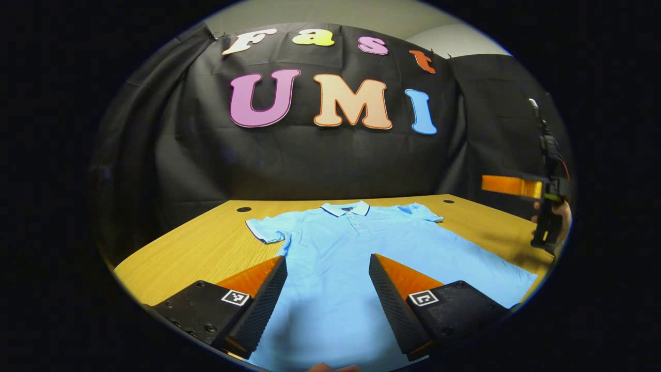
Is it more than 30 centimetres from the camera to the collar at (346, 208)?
yes
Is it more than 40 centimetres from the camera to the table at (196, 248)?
no
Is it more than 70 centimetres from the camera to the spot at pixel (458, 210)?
no
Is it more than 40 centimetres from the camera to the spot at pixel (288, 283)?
no
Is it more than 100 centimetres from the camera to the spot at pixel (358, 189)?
no
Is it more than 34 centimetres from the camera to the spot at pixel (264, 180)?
yes
